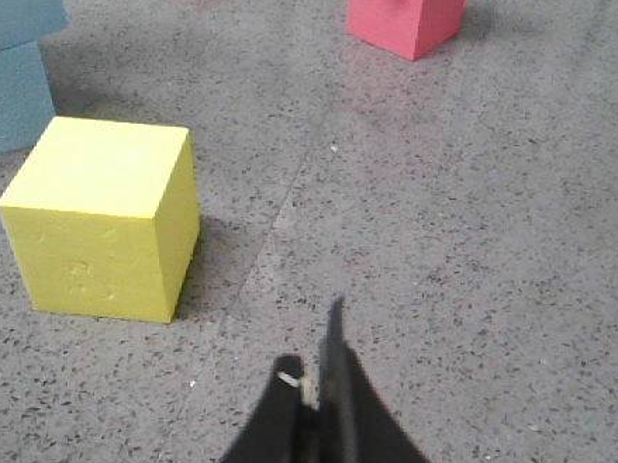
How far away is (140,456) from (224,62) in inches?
11.31

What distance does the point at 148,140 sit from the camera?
0.29 metres

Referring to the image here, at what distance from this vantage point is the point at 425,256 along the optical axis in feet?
1.11

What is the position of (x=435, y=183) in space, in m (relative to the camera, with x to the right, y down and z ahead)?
(0.069, -0.026, 0.380)

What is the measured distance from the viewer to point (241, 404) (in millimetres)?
274

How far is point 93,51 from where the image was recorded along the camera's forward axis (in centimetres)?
47.0

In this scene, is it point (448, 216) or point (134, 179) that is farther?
point (448, 216)

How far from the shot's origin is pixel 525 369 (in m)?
0.29

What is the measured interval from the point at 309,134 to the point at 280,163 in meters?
0.03

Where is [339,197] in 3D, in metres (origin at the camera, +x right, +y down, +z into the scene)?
(0.016, -0.018, 0.368)

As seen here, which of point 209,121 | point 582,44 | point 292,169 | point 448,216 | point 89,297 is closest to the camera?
point 89,297

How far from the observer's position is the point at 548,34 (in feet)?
1.69

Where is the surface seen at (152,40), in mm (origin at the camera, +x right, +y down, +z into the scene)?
(-110, -134, 484)

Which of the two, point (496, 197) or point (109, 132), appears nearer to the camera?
point (109, 132)

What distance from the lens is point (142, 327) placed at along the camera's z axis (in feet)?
0.98

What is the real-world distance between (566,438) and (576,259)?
0.333ft

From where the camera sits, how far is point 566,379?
28.9 centimetres

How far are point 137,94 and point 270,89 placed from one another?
84 millimetres

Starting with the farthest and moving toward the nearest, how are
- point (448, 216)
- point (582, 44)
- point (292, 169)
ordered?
point (582, 44), point (292, 169), point (448, 216)

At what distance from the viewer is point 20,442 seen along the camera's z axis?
25.9cm

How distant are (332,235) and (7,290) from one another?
153 mm

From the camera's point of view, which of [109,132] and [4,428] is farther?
[109,132]

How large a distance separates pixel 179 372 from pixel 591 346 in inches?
6.90
